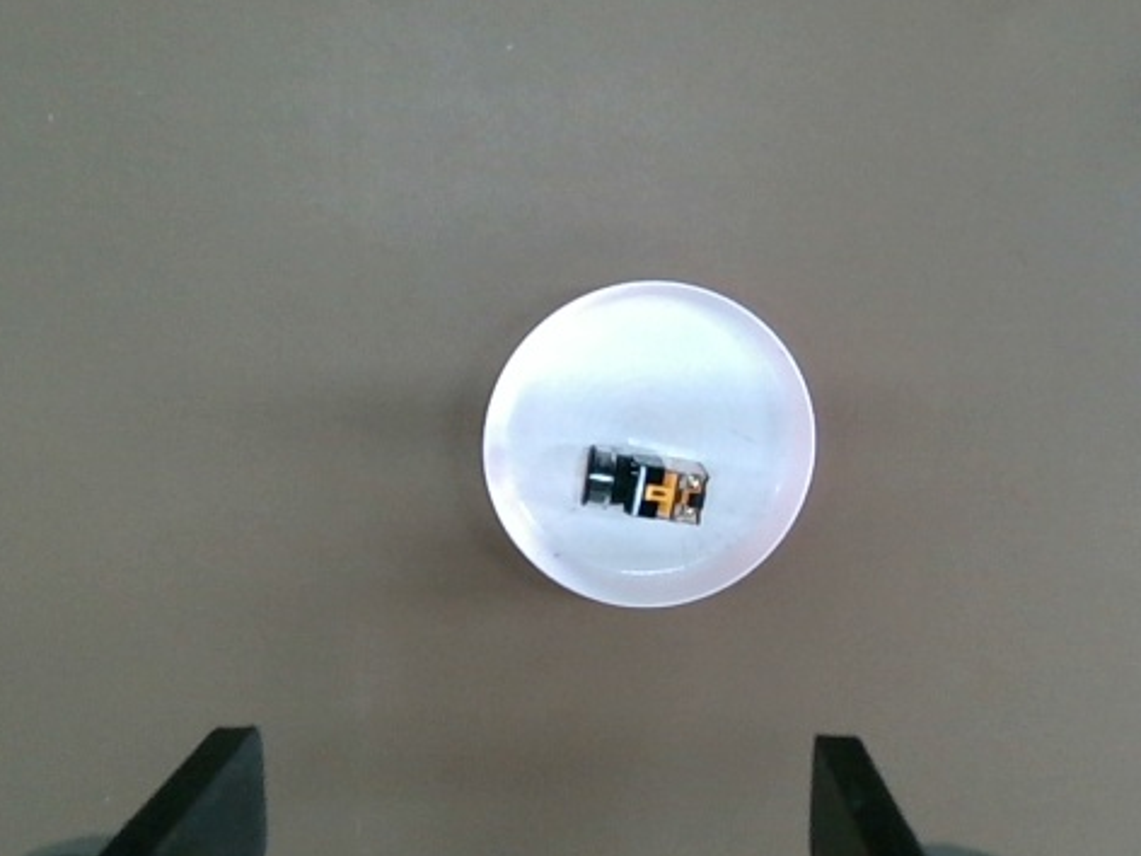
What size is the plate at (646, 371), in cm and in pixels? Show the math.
Real size ≈ 18.5 cm
Edge pixels: (484, 443), (813, 443)
Apparent size = 813 − 484 = 329 px
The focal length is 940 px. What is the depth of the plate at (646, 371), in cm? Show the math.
Depth = focal length × real size ÷ apparent size = 940 × 18.5 ÷ 329 = 52.9 cm
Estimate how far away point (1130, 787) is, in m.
0.600
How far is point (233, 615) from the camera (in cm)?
53.8
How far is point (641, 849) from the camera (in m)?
0.583
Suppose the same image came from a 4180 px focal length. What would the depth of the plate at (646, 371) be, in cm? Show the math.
Depth = focal length × real size ÷ apparent size = 4180 × 18.5 ÷ 329 = 235.0 cm
